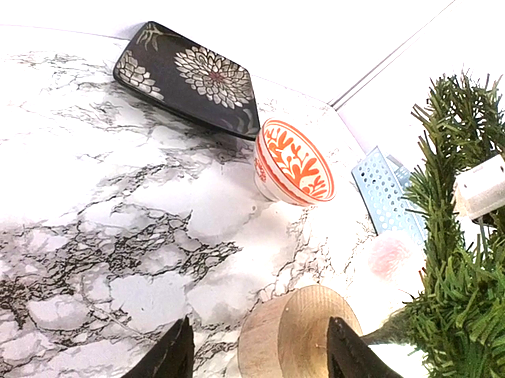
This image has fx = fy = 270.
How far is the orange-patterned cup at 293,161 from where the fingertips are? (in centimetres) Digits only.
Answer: 27.2
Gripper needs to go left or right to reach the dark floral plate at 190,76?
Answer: left
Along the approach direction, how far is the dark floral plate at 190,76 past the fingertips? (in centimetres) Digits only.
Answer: 31.1
